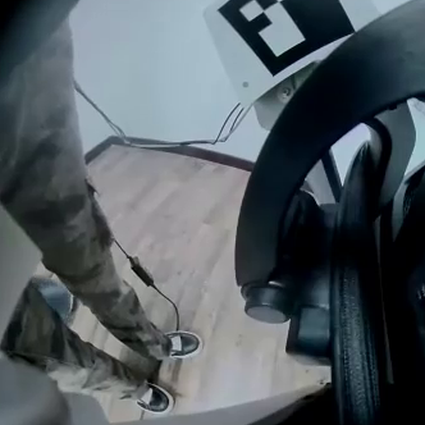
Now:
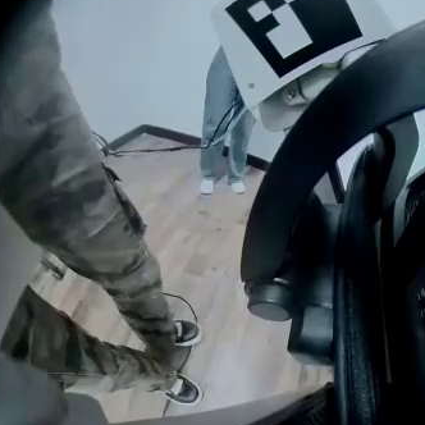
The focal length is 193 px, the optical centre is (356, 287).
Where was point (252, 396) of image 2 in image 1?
[224, 401]
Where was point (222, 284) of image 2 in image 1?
[187, 288]
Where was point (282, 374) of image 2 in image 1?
[253, 376]
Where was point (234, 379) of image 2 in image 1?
[204, 385]
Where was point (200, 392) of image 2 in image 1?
[171, 401]
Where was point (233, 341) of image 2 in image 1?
[201, 345]
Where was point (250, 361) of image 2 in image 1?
[219, 365]
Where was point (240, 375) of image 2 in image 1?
[209, 381]
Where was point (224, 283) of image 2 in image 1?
[190, 286]
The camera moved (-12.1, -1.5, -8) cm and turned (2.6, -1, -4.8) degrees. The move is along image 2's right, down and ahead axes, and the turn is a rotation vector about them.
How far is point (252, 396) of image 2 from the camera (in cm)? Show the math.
Match in image 1: (224, 401)
Lens distortion: too large to triangulate
Depth ~ 67.7 cm
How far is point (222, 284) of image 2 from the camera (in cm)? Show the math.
Match in image 1: (187, 288)
Lens distortion: too large to triangulate
Depth ~ 82.8 cm
